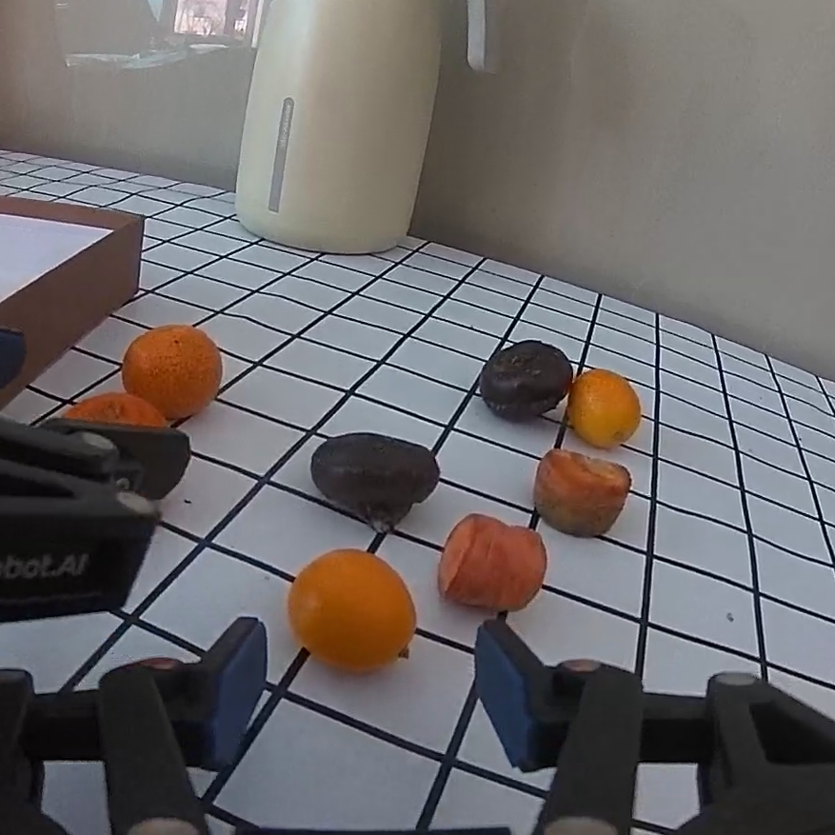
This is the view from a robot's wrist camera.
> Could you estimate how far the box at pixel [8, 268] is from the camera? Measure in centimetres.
37 centimetres
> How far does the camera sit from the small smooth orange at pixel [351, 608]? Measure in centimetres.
18 centimetres
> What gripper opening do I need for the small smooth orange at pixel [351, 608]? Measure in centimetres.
3 centimetres
